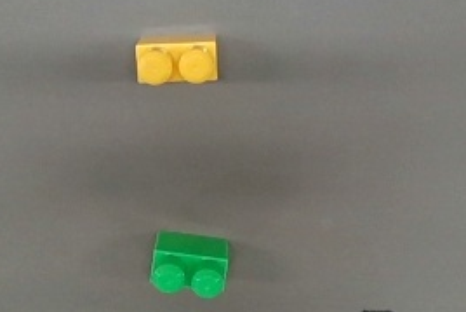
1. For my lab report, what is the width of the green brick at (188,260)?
6.0 cm.
